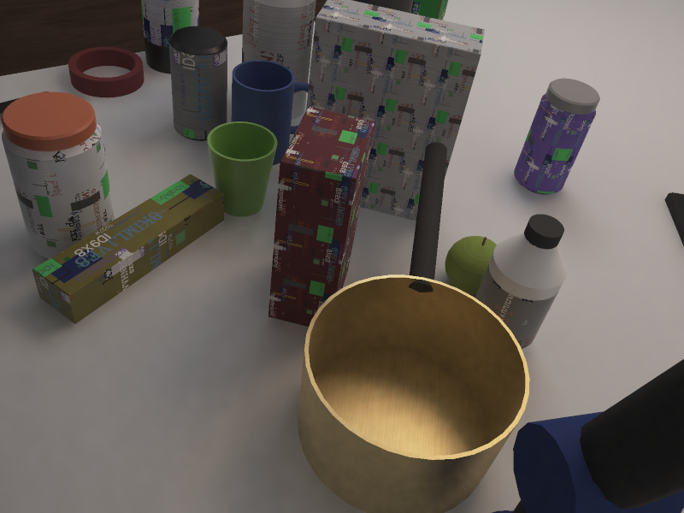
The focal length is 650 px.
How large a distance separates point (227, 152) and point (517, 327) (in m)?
0.360

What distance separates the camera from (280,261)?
0.569 metres

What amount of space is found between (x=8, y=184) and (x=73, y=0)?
47.1cm

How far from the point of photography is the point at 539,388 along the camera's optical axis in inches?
23.71

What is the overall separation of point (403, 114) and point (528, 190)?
24.3cm

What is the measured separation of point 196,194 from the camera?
679 millimetres

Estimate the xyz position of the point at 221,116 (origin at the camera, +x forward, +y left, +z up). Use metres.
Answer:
(0.806, 0.148, 0.172)

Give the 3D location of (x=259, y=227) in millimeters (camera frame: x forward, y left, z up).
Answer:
(714, 90, 32)

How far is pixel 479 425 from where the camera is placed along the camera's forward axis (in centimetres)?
56.0

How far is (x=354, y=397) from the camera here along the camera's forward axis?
56.5 centimetres

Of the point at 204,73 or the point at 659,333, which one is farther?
the point at 204,73

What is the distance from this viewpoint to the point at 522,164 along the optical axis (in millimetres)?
815

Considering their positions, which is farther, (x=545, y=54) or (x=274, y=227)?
(x=545, y=54)

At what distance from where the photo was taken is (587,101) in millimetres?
739

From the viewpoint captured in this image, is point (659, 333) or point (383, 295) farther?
point (659, 333)

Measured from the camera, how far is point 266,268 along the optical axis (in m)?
0.669

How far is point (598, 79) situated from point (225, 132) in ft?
2.263
